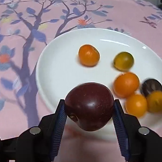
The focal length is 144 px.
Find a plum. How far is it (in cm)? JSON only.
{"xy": [89, 106], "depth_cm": 9.7}
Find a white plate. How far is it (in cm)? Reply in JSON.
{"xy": [55, 73], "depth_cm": 25.1}
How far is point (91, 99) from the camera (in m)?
0.099
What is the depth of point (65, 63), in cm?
27.3
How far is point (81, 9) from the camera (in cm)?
43.8
